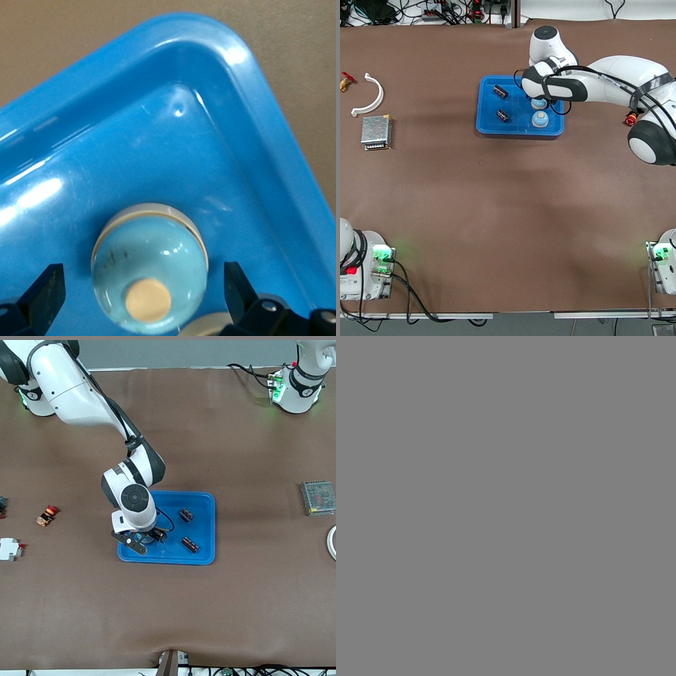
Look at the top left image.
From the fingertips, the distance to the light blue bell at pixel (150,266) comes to 0.042 meters.
